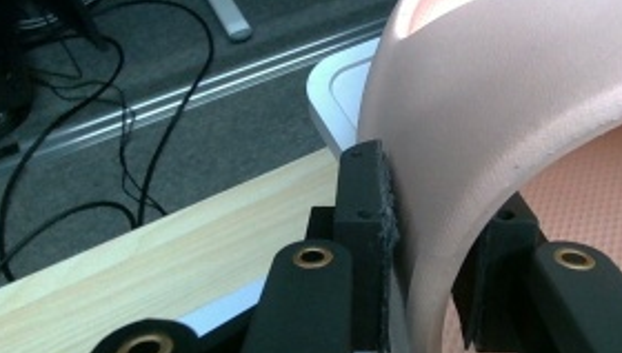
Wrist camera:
Q: How far from the camera would you say the surface at (576, 207) is (mm)?
A: The camera is 159mm from the surface at (576, 207).
Q: How far from the camera would you say the surface at (92, 220) is (mm)?
A: The camera is 1191mm from the surface at (92, 220).
Q: How far from the camera would you say the surface at (247, 294) is (mm)?
A: The camera is 335mm from the surface at (247, 294).
Q: How far from the camera would you say the surface at (434, 187) is (mm)?
A: The camera is 81mm from the surface at (434, 187).
Q: How far from the camera would you say the surface at (567, 78) is (mm)?
A: The camera is 67mm from the surface at (567, 78).
